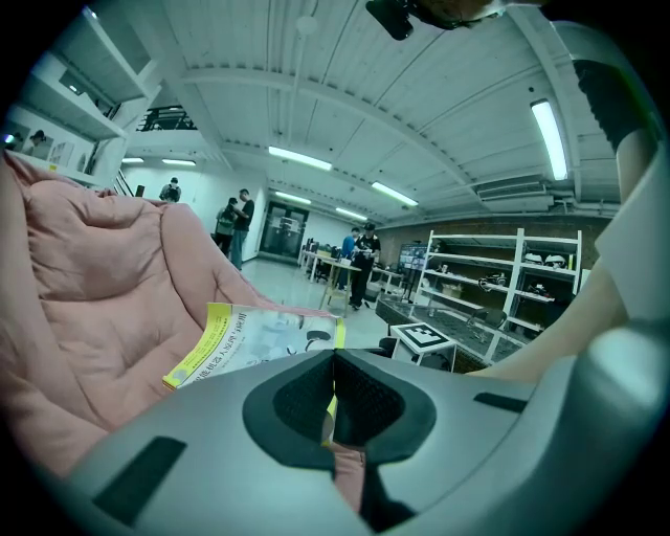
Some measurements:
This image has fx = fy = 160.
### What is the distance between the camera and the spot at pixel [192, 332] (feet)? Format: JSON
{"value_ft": 1}

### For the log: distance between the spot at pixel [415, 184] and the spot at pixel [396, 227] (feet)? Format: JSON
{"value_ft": 8}

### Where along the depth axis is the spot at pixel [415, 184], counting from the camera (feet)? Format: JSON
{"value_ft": 10}

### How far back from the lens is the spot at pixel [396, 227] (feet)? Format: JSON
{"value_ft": 18}

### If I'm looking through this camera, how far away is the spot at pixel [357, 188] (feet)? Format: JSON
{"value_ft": 14}

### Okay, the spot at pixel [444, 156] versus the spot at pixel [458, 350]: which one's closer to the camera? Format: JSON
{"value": "spot at pixel [458, 350]"}

